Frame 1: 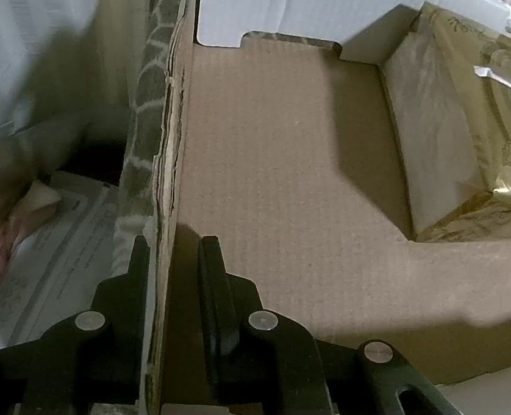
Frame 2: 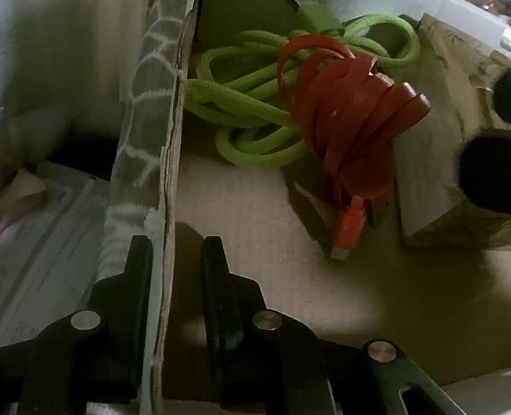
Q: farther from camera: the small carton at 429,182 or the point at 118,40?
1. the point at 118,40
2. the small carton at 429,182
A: 1. the point at 118,40
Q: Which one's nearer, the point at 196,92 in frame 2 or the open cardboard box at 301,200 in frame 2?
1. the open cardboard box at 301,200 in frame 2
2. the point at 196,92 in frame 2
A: 2. the point at 196,92 in frame 2
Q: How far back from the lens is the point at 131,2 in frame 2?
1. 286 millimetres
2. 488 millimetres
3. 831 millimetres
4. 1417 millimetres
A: 1. 286 millimetres
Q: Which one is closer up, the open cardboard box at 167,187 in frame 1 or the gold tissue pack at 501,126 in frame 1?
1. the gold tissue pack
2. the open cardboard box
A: 2. the open cardboard box
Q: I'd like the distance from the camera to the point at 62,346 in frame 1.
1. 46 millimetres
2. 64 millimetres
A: 2. 64 millimetres
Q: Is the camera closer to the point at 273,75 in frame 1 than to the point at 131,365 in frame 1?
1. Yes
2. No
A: 2. No
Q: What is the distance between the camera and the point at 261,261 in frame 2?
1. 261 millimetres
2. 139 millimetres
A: 2. 139 millimetres
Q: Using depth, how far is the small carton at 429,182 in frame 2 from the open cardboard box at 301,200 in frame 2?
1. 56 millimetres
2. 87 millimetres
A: 1. 56 millimetres
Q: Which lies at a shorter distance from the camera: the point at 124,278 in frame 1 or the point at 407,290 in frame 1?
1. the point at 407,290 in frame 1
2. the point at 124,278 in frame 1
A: 2. the point at 124,278 in frame 1
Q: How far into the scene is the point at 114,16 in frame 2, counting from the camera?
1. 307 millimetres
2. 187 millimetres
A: 1. 307 millimetres
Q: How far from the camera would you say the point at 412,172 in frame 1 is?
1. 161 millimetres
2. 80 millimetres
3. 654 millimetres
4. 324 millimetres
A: 1. 161 millimetres
